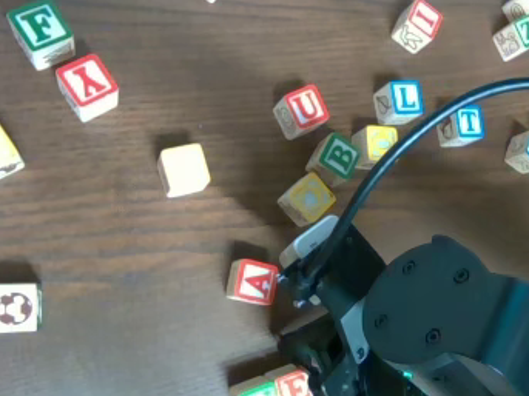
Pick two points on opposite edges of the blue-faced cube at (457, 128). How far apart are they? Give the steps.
Actual size ≈ 4.2 cm
Edge pixels: (439, 135), (482, 120)
Size in the image = √((482 - 439)² + (135 - 120)²) = 46 px
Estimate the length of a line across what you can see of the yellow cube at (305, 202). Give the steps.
Actual size ≈ 3.7 cm
Edge pixels: (289, 216), (324, 186)
Size in the image = √((324 - 289)² + (216 - 186)²) = 46 px
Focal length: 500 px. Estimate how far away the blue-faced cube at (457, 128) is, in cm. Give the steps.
Distance = focal length × actual size / size in the image = 500 × 4.2 / 46 = 45.7 cm
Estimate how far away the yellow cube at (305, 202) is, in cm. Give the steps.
Distance = focal length × actual size / size in the image = 500 × 3.7 / 46 = 40.2 cm
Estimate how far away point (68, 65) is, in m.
0.337
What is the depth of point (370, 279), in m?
0.298
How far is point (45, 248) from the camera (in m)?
0.352
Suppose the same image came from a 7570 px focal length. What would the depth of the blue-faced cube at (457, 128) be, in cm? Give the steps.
Distance = focal length × actual size / size in the image = 7570 × 4.2 / 46 = 691.2 cm
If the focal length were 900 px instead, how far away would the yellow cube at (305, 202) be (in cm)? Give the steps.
Distance = focal length × actual size / size in the image = 900 × 3.7 / 46 = 72.4 cm
